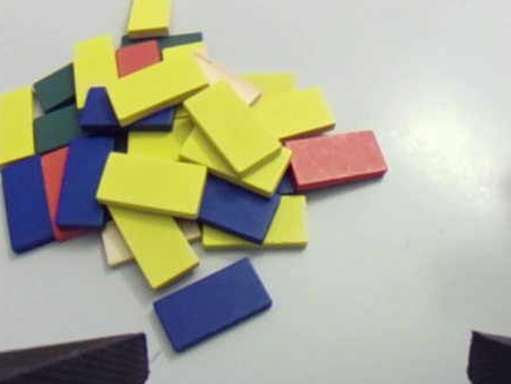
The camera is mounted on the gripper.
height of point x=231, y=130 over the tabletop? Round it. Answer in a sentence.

It's 2 centimeters up.

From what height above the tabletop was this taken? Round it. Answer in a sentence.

The camera is at 20 centimeters.

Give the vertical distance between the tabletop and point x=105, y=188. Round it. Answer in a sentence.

Its height is 2 centimeters.

